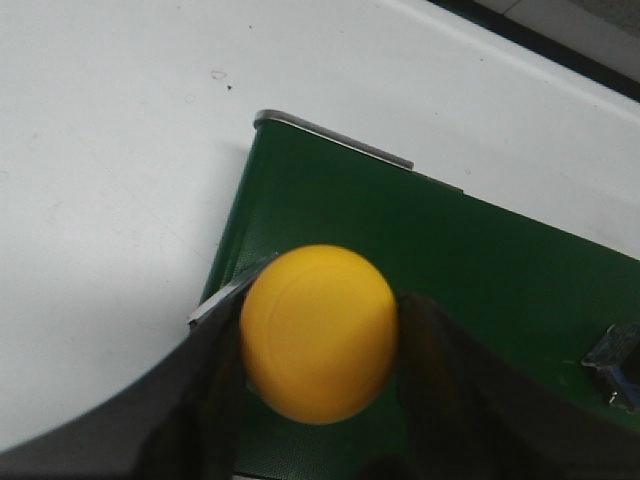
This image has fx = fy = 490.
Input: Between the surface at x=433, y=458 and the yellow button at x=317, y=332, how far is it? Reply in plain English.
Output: About 34 mm apart.
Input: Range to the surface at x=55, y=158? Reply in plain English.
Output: It's roughly 261 mm from the lens.
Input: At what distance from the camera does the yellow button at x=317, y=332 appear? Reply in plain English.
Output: The yellow button at x=317, y=332 sits about 111 mm away.
